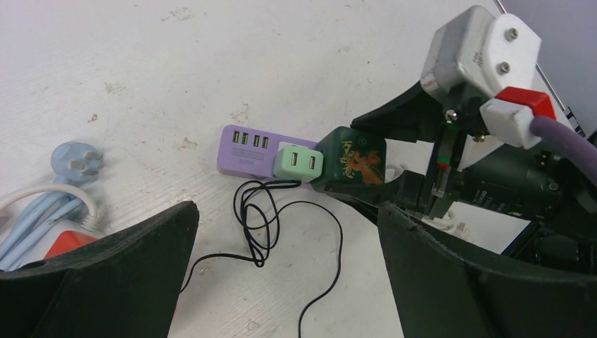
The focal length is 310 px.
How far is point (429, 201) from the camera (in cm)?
19.2
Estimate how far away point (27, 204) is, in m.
0.28
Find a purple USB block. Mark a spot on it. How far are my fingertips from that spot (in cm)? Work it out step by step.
Where the fingertips would meet: at (286, 207), depth ≈ 14.9 cm
Purple USB block: at (249, 146), depth ≈ 32.4 cm
Forward = object depth - fingertip depth = 32.4 - 14.9 = 17.5 cm
Right of the fingertips ≈ -4.5 cm
Down from the fingertips ≈ -4.5 cm
Distance = sqrt(forward^2 + right^2 + down^2) = sqrt(17.5^2 + (-4.5)^2 + (-4.5)^2) = 18.6 cm
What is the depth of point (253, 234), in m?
0.34
